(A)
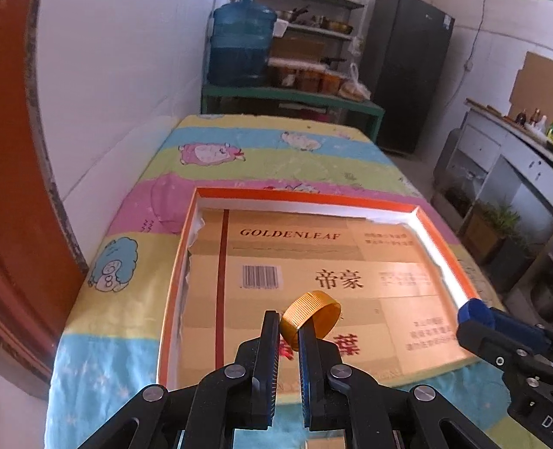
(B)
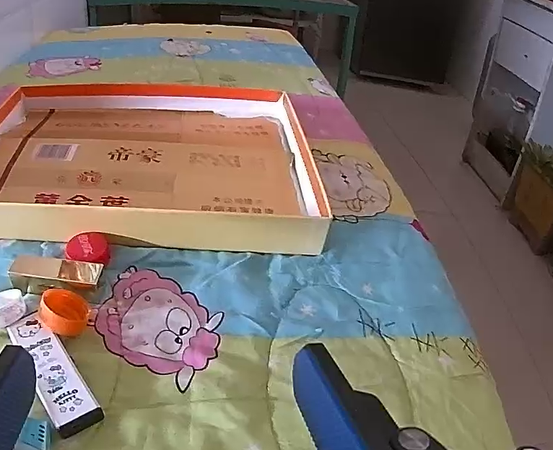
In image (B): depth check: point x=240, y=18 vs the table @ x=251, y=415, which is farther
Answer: Between point x=240, y=18 and the table @ x=251, y=415, the object deeper in the scene is point x=240, y=18.
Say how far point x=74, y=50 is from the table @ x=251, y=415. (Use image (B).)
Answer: Measured point to point, point x=74, y=50 and the table @ x=251, y=415 are 26.1 in apart.
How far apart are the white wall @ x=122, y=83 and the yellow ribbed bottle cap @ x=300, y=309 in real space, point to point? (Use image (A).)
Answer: Taking depth into account, the white wall @ x=122, y=83 and the yellow ribbed bottle cap @ x=300, y=309 are 14.0 in apart.
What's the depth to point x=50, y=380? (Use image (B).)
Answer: The z-distance from the camera to point x=50, y=380 is 7.6 in.
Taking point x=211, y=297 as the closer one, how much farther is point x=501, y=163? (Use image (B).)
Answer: How much farther point x=501, y=163 is than point x=211, y=297 from the camera: 49.3 in.
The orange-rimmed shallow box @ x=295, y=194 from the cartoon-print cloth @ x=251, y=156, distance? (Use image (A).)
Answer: As the crow flies, the orange-rimmed shallow box @ x=295, y=194 to the cartoon-print cloth @ x=251, y=156 is 7.2 in.
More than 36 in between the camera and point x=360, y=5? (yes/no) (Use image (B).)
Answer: Yes.
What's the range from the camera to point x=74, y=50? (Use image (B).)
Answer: The distance between the lens and point x=74, y=50 is 25.4 in.
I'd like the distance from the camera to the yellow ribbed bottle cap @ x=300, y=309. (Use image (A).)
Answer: The yellow ribbed bottle cap @ x=300, y=309 lies at roughly 4.3 in from the camera.
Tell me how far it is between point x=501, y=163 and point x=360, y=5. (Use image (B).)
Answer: The distance from point x=501, y=163 to point x=360, y=5 is 45.8 in.
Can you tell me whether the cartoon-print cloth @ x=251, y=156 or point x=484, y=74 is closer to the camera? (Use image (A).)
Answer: Of the cartoon-print cloth @ x=251, y=156 and point x=484, y=74, the camera is closer to the cartoon-print cloth @ x=251, y=156.
